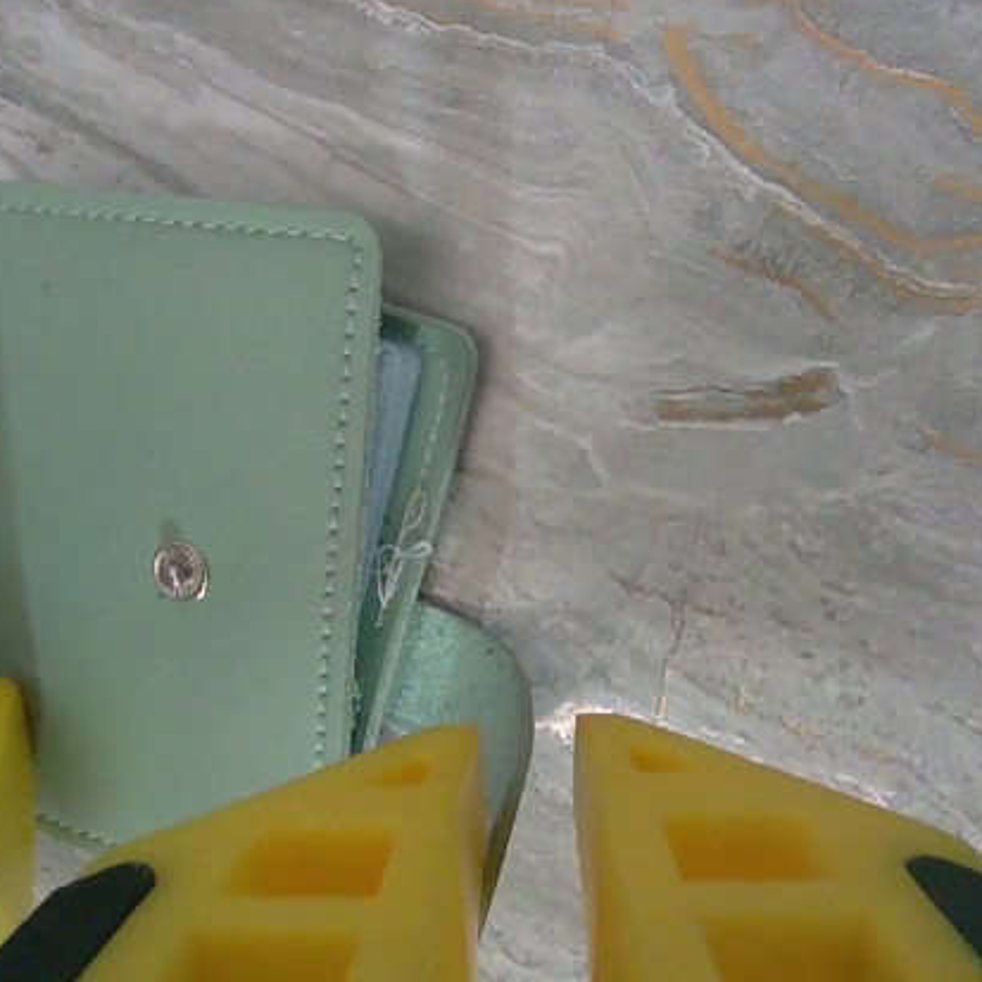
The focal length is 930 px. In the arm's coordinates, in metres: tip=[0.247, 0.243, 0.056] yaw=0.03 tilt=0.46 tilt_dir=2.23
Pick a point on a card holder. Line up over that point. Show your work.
Card holder: at (160, 531)
Spot straight below the gripper: (609, 634)
Error right in the picture ≈ -0.058 m
Error up in the picture ≈ 0.018 m
Picture right, in the arm's axes = (cos(yaw), sin(yaw)) = (cos(0.03), sin(0.03)) = (1.000, 0.030)
Picture up, in the arm's axes = (-sin(yaw), cos(yaw)) = (-0.030, 1.000)
Move = error right × picture right + error up × picture up = -0.058 × (1.000, 0.030) + 0.018 × (-0.030, 1.000) = (-0.059, 0.016) m
New position = tip + move = (0.247, 0.243) + (-0.059, 0.016) = (0.188, 0.259) m
Length of the move = √((-0.059)² + 0.016²) = 0.061 m
Lined up to begin with (within 0.02 m)? 0.061 ≥ 0.02, so no
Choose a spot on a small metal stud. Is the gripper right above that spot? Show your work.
Small metal stud: at (181, 571)
Spot straight below the gripper: (609, 634)
Error right in the picture ≈ -0.056 m
Error up in the picture ≈ 0.012 m
Picture right, in the arm's axes = (cos(yaw), sin(yaw)) = (cos(0.03), sin(0.03)) = (1.000, 0.030)
Picture up, in the arm's axes = (-sin(yaw), cos(yaw)) = (-0.030, 1.000)
Move = error right × picture right + error up × picture up = -0.056 × (1.000, 0.030) + 0.012 × (-0.030, 1.000) = (-0.056, 0.010) m
New position = tip + move = (0.247, 0.243) + (-0.056, 0.010) = (0.191, 0.253) m
Length of the move = √((-0.056)² + 0.010²) = 0.057 m
Lined up (within 0.02 m)? 0.057 ≥ 0.02, so no
